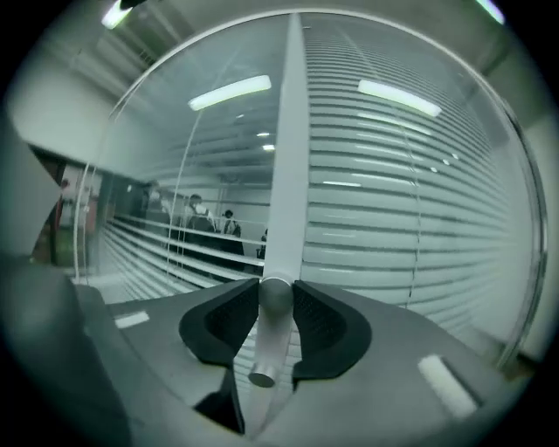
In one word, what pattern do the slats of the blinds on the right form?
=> Stripes
Depth estimate for the point at (378, 175), please. (in cm)
=> 12.7
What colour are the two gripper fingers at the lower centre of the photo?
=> The two gripper fingers are black.
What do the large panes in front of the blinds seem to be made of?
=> Clear glass.
